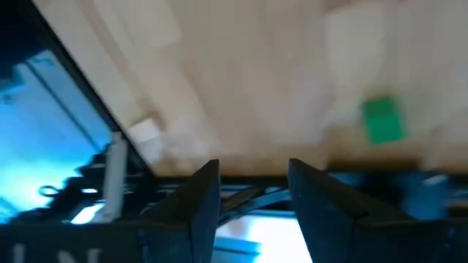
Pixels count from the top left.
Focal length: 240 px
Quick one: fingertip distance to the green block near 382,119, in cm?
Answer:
17.3 centimetres
